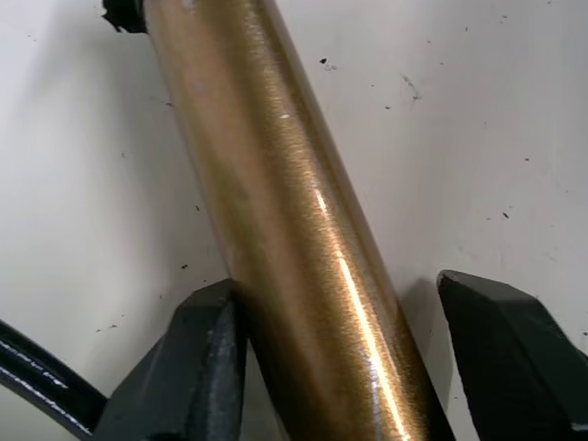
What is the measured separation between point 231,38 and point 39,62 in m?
0.07

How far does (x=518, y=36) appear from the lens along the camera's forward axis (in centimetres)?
13.5

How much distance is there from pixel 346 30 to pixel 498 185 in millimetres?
60

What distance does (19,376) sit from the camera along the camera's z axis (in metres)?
0.08

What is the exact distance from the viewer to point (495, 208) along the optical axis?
11.6 centimetres

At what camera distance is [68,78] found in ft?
0.42

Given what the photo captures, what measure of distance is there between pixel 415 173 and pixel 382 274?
45 mm

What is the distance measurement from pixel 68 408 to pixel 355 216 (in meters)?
0.06

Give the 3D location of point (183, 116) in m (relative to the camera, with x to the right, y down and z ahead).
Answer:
(-0.021, -0.020, 0.091)

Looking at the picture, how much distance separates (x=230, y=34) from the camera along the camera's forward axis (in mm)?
88

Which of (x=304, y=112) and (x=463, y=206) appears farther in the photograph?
(x=463, y=206)

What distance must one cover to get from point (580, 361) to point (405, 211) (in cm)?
5.9

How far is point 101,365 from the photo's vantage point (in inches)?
3.86

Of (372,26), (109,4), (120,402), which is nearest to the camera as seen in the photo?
(120,402)

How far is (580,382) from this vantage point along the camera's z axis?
0.195 feet

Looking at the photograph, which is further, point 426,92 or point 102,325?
point 426,92

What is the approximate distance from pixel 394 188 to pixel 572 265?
0.05 m

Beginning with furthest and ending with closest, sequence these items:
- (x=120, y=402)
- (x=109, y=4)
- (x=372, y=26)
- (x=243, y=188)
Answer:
(x=372, y=26) > (x=109, y=4) > (x=243, y=188) > (x=120, y=402)

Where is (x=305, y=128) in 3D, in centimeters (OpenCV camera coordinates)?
(0.2, -1.7, 8.7)

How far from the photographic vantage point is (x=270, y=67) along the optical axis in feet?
0.29

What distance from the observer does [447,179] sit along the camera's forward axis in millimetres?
118

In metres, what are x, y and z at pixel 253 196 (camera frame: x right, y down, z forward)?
(-0.007, -0.004, 0.081)
